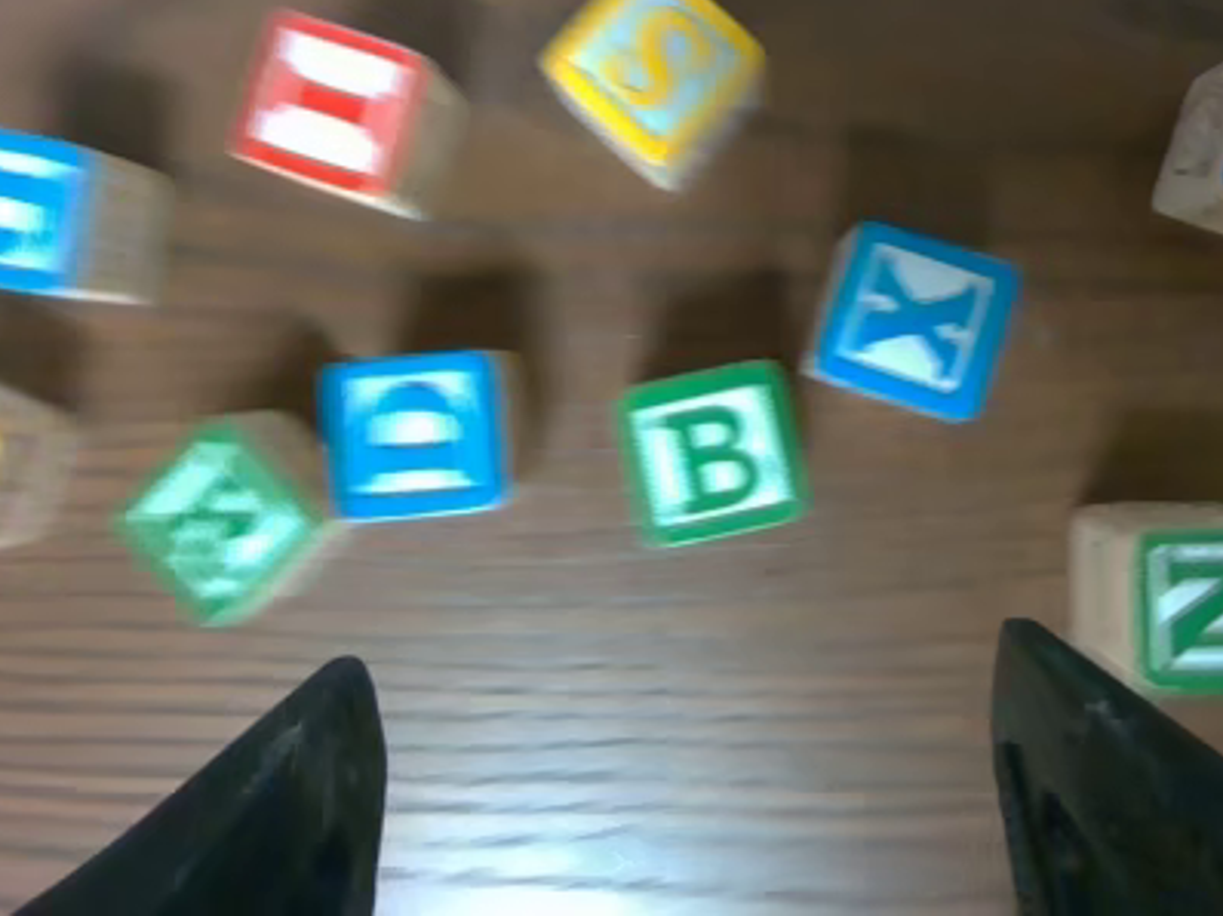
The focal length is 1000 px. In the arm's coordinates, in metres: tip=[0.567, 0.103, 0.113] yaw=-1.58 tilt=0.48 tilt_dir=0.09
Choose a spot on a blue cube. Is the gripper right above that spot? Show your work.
Blue cube: pixel (923, 296)
Going straight down, the gripper lands at: (686, 548)
Gap right in the picture ≈ 0.043 m
Gap up in the picture ≈ 0.050 m
Picture right, in the arm's axes = (cos(yaw), sin(yaw)) = (cos(-1.58), sin(-1.58)) = (-0.009, -1.000)
Picture up, in the arm's axes = (-sin(yaw), cos(yaw)) = (1.000, -0.009)
Move = gap right × picture right + gap up × picture up = 0.043 × (-0.009, -1.000) + 0.050 × (1.000, -0.009) = (0.050, -0.043) m
Target = tip + move = (0.567, 0.103) + (0.050, -0.043) = (0.617, 0.060) m
Length of the move = √(0.050² + (-0.043)²) = 0.066 m
Lined up (within 0.02 m)? 0.066 ≥ 0.02, so no
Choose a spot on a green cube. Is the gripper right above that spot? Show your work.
Green cube: pixel (705, 422)
Going straight down, the gripper lands at: (686, 548)
Gap right in the picture ≈ 0.004 m
Gap up in the picture ≈ 0.027 m
Picture right, in the arm's axes = (cos(yaw), sin(yaw)) = (cos(-1.58), sin(-1.58)) = (-0.009, -1.000)
Picture up, in the arm's axes = (-sin(yaw), cos(yaw)) = (1.000, -0.009)
Move = gap right × picture right + gap up × picture up = 0.004 × (-0.009, -1.000) + 0.027 × (1.000, -0.009) = (0.027, -0.004) m
Target = tip + move = (0.567, 0.103) + (0.027, -0.004) = (0.594, 0.099) m
Length of the move = √(0.027² + (-0.004)²) = 0.027 m
Lined up (within 0.02 m)? 0.027 ≥ 0.02, so no
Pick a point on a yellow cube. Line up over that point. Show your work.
Yellow cube: pixel (649, 59)
Going straight down, the gripper lands at: (686, 548)
Gap right in the picture ≈ -0.007 m
Gap up in the picture ≈ 0.094 m
Picture right, in the arm's axes = (cos(yaw), sin(yaw)) = (cos(-1.58), sin(-1.58)) = (-0.009, -1.000)
Picture up, in the arm's axes = (-sin(yaw), cos(yaw)) = (1.000, -0.009)
Move = gap right × picture right + gap up × picture up = -0.007 × (-0.009, -1.000) + 0.094 × (1.000, -0.009) = (0.094, 0.006) m
Target = tip + move = (0.567, 0.103) + (0.094, 0.006) = (0.661, 0.109) m
Length of the move = √(0.094² + 0.006²) = 0.094 m
Already lined up (within 0.02 m)? 0.094 ≥ 0.02, so no
